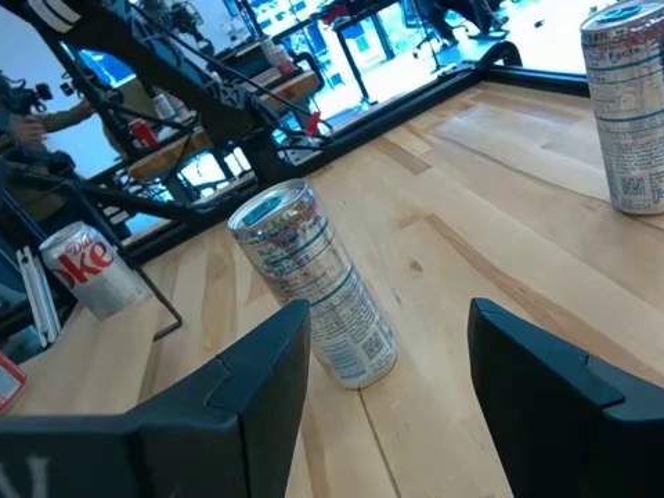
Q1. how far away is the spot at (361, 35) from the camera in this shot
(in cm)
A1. 342.4

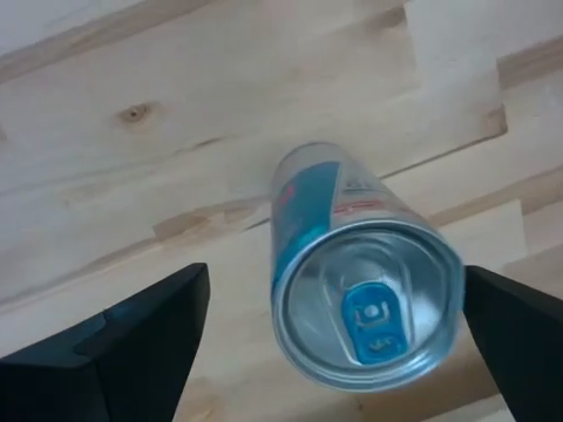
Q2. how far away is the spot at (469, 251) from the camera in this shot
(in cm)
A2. 24.5

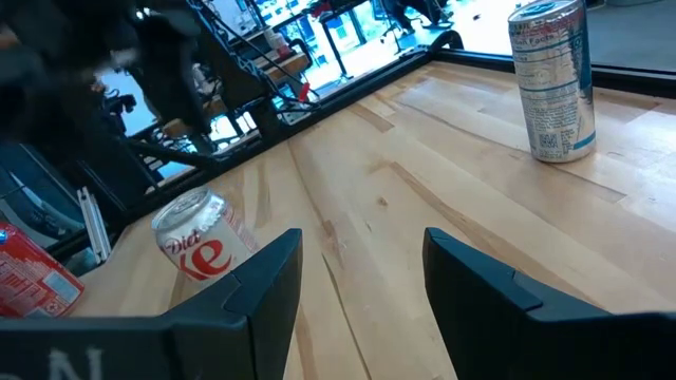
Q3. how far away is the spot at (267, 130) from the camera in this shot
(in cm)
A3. 70.1

